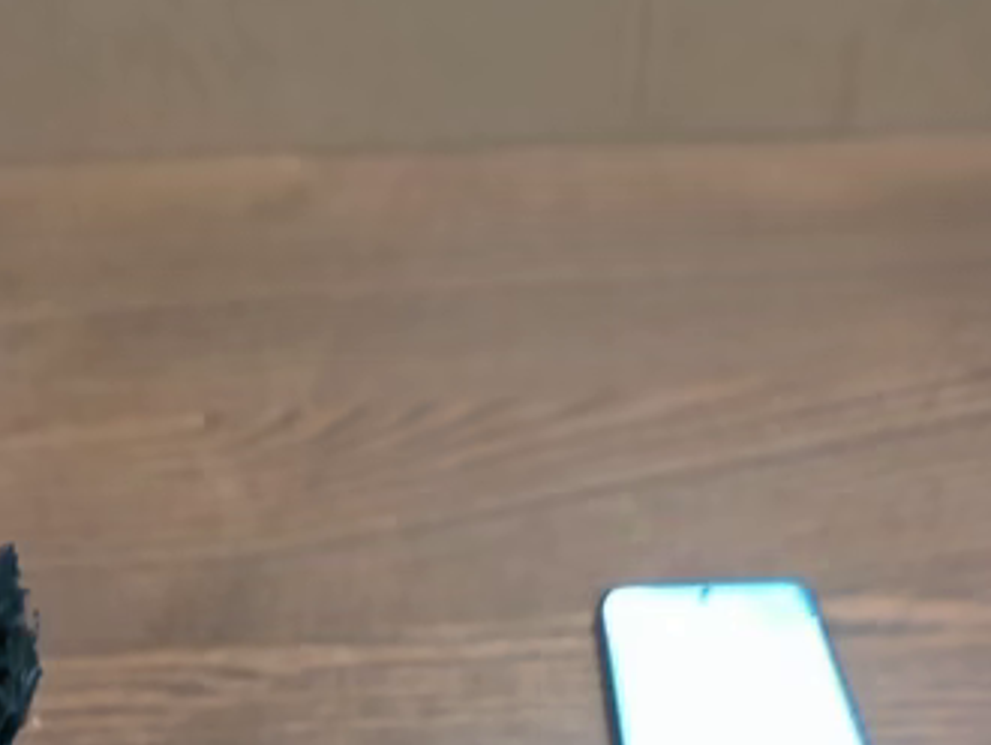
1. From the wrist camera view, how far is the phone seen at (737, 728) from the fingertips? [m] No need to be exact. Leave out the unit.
0.25
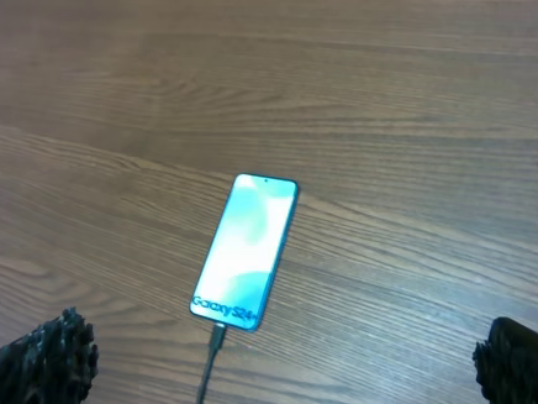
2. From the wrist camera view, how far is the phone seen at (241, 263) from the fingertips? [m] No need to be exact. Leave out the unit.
0.32
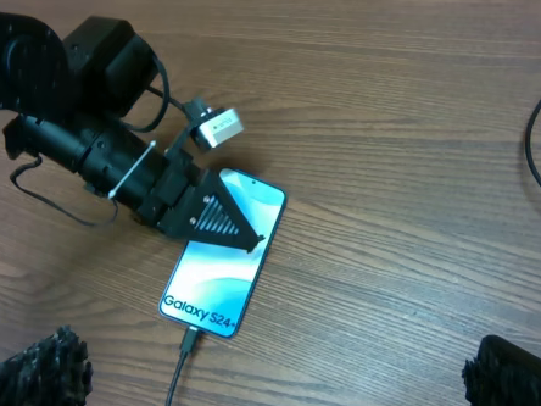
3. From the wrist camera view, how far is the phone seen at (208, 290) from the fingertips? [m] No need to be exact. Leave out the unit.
0.30
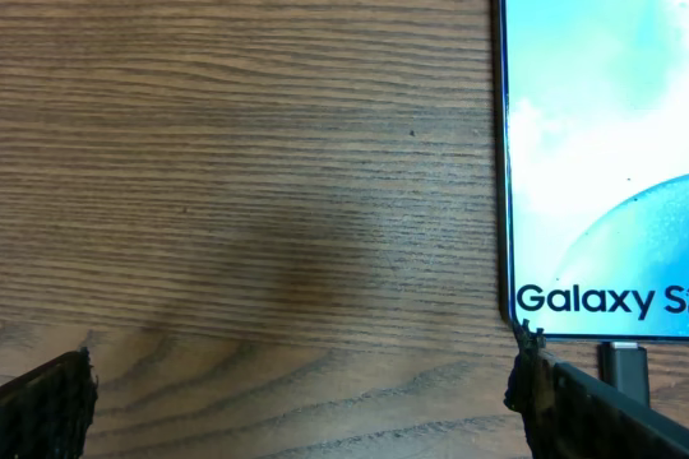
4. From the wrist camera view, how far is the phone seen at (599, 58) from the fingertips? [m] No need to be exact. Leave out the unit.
0.15
